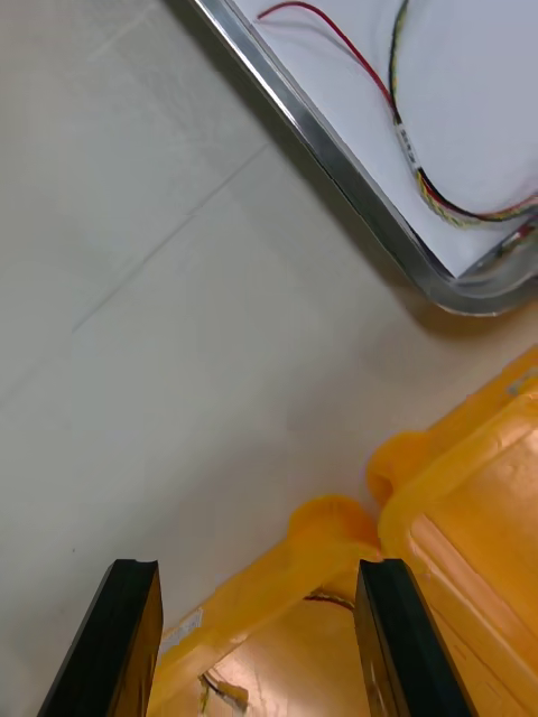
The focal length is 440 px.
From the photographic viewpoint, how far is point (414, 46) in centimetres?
22.7

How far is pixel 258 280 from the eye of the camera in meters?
0.248

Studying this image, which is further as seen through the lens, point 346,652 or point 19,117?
point 346,652

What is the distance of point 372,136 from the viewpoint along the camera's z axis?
9.30 inches

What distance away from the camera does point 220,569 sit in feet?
0.909

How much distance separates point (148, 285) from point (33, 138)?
0.335 feet

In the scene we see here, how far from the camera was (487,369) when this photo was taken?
251 millimetres

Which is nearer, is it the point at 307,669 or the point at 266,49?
the point at 266,49

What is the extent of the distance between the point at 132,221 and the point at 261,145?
82mm

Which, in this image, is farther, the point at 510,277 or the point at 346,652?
the point at 346,652

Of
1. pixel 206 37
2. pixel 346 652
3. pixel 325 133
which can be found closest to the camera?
pixel 325 133

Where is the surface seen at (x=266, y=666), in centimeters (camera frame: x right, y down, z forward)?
(0.4, 20.1, 28.5)

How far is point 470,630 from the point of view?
20.5 centimetres

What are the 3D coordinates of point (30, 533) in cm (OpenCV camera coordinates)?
(-14.9, 11.4, 28.5)

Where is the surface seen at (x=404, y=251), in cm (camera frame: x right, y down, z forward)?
(7.0, -5.1, 21.3)

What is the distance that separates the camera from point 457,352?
25.1cm

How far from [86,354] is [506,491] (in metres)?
0.260

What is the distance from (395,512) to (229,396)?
11.1 cm

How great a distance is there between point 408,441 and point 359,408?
0.109 ft

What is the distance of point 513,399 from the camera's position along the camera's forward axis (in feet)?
0.612

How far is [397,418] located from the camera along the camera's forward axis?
256mm

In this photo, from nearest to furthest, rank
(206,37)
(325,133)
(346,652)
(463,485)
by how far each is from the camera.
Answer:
(325,133) < (206,37) < (463,485) < (346,652)

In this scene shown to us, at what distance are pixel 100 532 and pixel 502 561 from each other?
247mm
